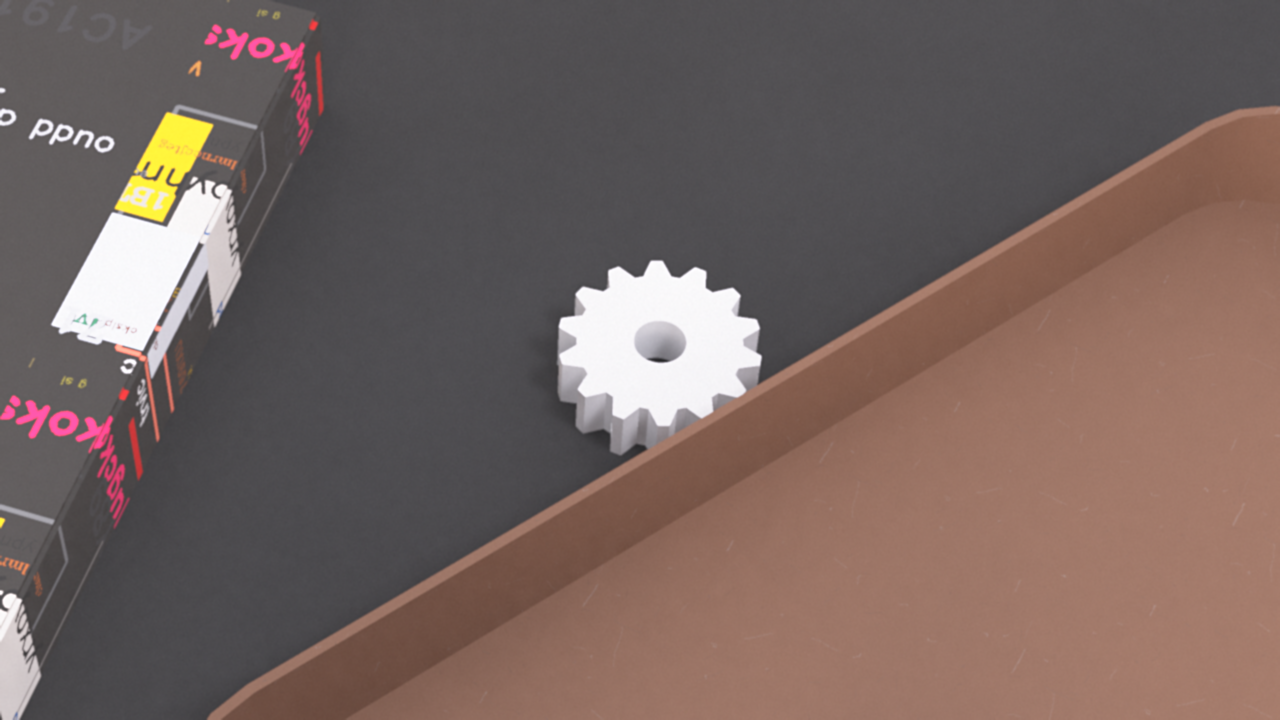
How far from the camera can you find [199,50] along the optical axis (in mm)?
570

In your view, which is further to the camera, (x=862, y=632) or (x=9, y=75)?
(x=9, y=75)

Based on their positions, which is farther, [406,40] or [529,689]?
[406,40]

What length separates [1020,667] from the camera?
52.2 centimetres

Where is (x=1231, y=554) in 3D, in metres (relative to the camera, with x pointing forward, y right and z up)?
(0.540, 0.116, -0.038)

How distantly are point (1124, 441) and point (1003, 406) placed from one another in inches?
0.99

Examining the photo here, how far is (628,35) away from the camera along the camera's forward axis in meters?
0.62

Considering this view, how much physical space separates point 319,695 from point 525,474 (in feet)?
0.24

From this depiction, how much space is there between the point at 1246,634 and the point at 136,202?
23.3cm

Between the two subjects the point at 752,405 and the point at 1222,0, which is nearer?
the point at 752,405

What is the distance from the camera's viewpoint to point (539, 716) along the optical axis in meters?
0.51

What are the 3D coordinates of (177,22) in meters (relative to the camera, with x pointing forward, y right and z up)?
(0.574, -0.097, 0.071)

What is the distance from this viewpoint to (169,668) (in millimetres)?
516

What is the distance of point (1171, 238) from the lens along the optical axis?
0.59 metres

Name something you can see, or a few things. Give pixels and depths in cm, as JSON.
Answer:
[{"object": "gear", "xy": [644, 332], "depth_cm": 55.6}]

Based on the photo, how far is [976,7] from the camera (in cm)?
62.8

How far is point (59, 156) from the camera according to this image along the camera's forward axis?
0.55 meters
